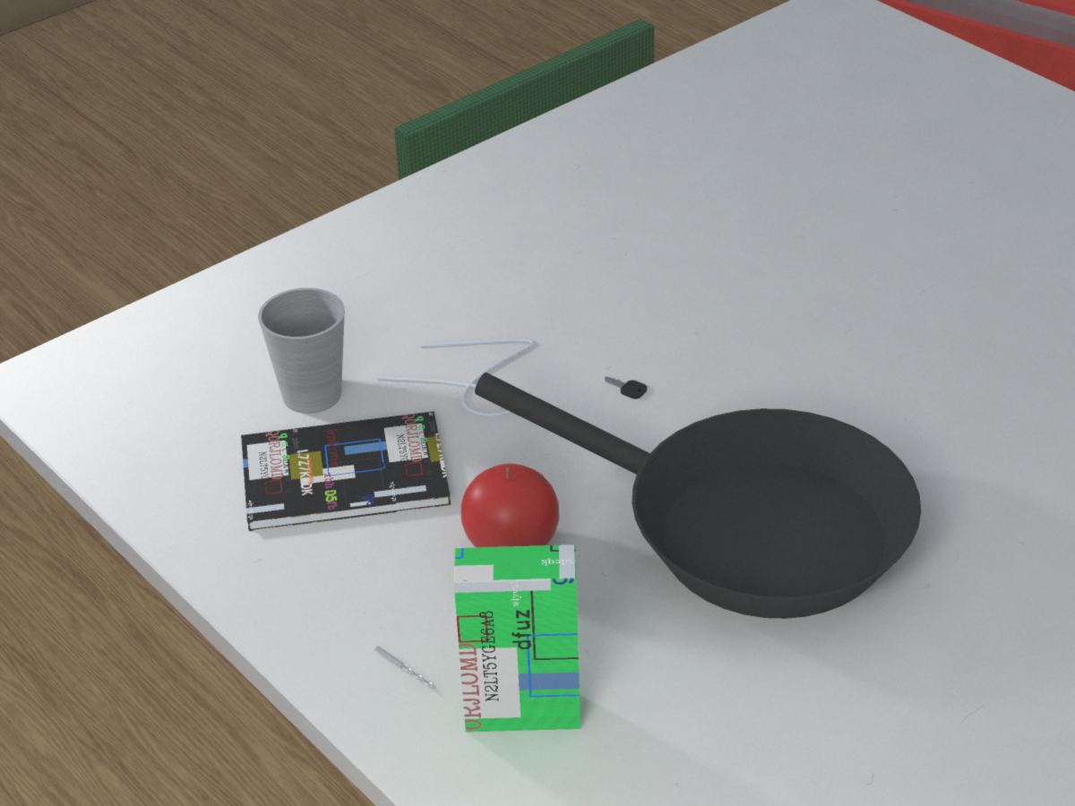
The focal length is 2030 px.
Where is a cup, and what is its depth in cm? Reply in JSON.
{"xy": [305, 347], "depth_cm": 181.6}
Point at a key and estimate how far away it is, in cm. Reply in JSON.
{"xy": [629, 387], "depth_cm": 188.7}
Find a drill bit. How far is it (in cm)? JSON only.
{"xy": [403, 666], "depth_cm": 161.6}
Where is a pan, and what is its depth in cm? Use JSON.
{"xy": [756, 502], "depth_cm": 175.4}
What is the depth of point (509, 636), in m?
1.50
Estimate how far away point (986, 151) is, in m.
2.19
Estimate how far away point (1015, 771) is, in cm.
151.7
